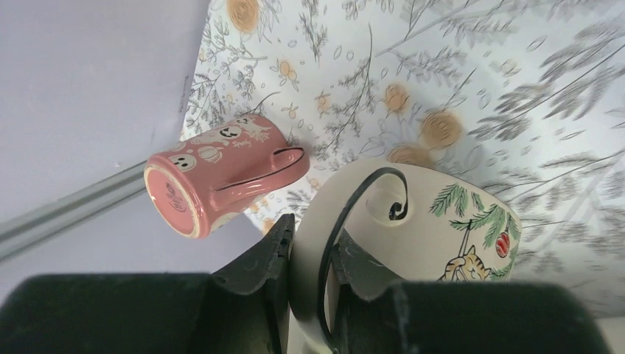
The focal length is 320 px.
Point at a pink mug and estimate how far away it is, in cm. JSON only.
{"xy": [233, 164], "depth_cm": 28.0}
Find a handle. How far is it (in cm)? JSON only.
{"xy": [290, 160], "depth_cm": 30.0}
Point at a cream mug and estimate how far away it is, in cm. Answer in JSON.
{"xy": [435, 228], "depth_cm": 14.5}
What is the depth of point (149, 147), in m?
0.43
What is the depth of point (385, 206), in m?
0.14
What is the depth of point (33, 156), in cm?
29.6
